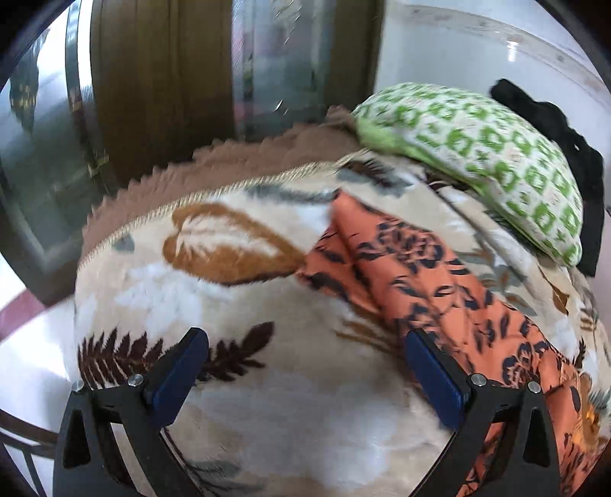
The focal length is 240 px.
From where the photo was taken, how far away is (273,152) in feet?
1.16

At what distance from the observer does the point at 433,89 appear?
304 millimetres

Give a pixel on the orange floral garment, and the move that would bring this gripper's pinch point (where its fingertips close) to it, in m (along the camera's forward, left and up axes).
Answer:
(432,283), offset (0.054, -0.112, 0.017)

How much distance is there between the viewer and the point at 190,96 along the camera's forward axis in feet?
1.66

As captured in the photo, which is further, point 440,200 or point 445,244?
point 440,200

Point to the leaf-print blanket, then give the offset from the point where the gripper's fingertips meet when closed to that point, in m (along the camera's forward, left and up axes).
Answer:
(237, 290), offset (0.065, 0.058, 0.011)

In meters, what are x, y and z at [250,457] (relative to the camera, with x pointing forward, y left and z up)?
(0.113, 0.036, -0.129)

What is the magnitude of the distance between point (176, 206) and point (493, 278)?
412mm

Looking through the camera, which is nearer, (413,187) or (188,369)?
(188,369)

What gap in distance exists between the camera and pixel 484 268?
23.7cm

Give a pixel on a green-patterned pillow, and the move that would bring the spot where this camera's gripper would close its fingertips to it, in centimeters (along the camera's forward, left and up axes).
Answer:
(485,153), offset (12.8, -28.6, 20.9)

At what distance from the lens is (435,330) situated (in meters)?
0.14

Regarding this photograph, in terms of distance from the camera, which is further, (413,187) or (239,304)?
(413,187)

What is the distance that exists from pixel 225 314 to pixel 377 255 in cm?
13.0

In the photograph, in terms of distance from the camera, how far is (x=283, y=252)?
0.754 feet

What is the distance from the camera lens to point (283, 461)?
113 mm

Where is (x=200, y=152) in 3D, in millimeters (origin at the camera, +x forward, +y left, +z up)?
(335, 175, 186)

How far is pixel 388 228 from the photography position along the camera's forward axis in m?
0.20

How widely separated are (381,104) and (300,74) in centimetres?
51.2

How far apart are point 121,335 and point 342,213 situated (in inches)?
9.55
